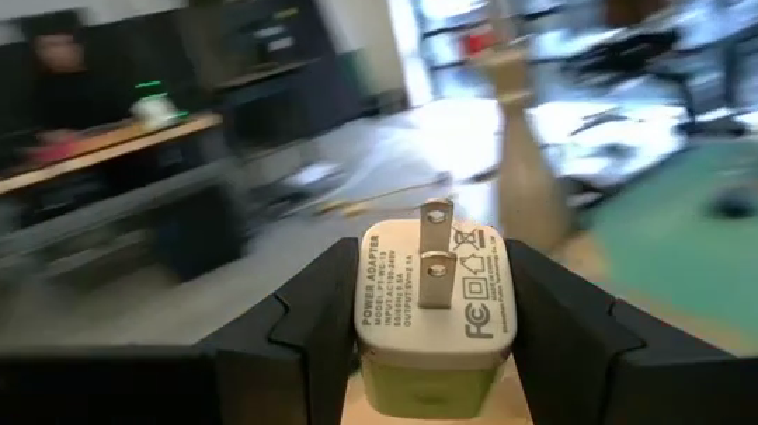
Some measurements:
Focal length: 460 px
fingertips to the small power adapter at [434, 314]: 25 millimeters
